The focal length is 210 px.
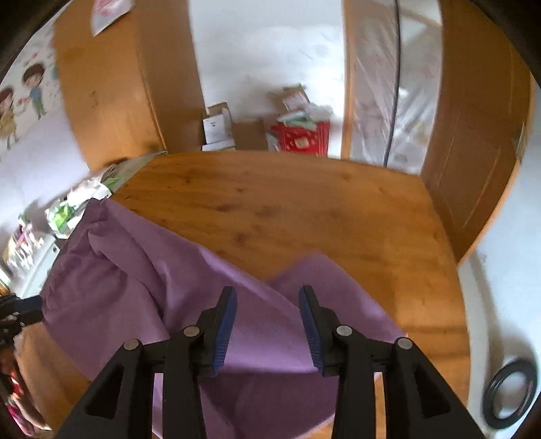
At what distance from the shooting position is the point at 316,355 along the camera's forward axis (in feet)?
0.25

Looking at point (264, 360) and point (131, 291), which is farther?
point (131, 291)

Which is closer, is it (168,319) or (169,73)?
(168,319)

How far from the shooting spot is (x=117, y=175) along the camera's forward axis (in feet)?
2.71

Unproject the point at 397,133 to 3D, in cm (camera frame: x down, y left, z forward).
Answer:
(-85.9, -106.5, 131.6)

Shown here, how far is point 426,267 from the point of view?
216mm

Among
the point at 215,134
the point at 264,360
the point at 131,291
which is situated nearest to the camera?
the point at 264,360

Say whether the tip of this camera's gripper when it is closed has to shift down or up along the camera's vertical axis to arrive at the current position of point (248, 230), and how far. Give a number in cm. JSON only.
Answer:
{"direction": "up", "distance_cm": 4.7}

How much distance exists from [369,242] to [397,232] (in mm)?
56

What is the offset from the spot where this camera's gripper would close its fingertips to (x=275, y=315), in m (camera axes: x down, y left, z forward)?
(0.028, -0.005, 0.036)

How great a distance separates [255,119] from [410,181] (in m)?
1.01

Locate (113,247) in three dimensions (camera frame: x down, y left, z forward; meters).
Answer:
(0.015, 0.229, 0.248)

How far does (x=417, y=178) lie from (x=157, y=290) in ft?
1.68

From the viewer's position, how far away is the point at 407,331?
16.8cm

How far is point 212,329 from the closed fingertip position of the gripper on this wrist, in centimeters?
5.6

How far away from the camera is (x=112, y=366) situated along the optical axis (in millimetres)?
50

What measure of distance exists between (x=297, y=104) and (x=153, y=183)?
3.163 feet

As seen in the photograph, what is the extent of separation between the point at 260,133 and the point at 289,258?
1098 millimetres

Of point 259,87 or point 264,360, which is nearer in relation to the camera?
point 264,360

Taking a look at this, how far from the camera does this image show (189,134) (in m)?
1.13

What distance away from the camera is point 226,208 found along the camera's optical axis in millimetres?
330

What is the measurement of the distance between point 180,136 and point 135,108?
0.34m

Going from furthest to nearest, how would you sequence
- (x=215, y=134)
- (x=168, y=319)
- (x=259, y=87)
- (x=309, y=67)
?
(x=215, y=134), (x=259, y=87), (x=309, y=67), (x=168, y=319)

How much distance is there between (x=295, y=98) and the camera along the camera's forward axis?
100.0 cm

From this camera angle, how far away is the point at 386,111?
1.21m

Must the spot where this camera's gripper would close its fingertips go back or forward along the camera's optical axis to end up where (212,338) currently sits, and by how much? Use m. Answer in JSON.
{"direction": "back", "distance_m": 0.055}

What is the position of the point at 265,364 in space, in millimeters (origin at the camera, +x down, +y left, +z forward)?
(107, 2, 153)
